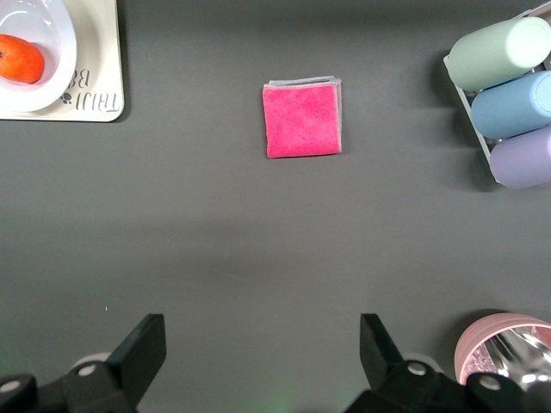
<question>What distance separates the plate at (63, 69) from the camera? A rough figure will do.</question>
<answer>Approx. 56 centimetres</answer>
